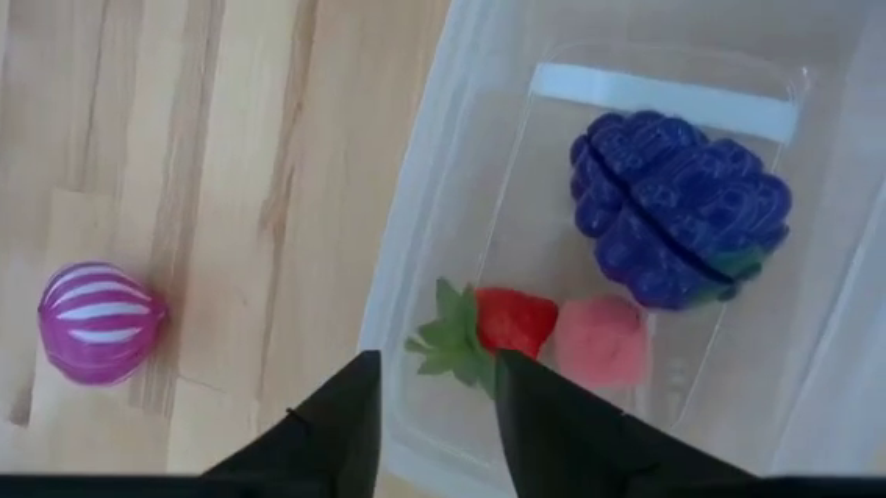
**Where is the magenta striped ball left-right relative to the gripper fingers, and how far?**
left 12.4 cm

**Where is the red strawberry @ (505,328) left-right relative to the gripper fingers, and how far?**
right 2.8 cm

**What forward distance along the approach axis separates the fingertips from the red strawberry @ (505,328)?**
~5.3 cm

